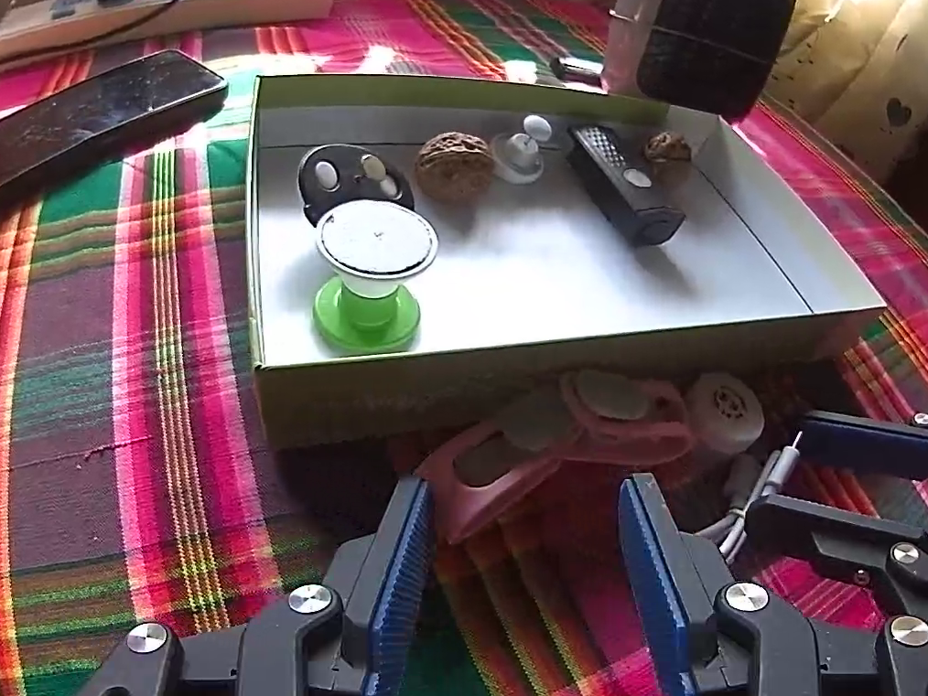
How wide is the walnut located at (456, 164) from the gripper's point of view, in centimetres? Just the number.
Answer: 3.0
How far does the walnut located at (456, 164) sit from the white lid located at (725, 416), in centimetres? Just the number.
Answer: 13.1
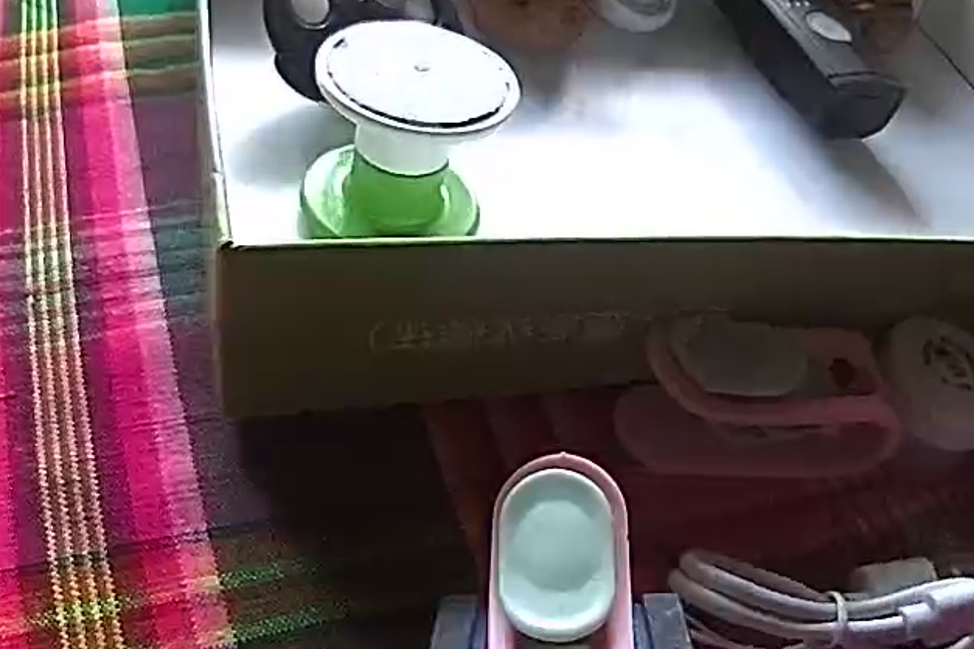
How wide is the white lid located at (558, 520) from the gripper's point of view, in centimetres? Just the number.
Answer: 1.5
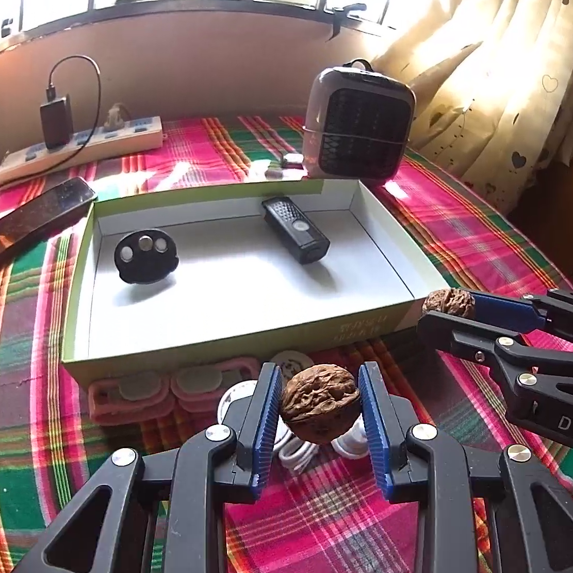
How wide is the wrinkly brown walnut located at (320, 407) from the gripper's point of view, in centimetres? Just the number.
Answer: 2.8
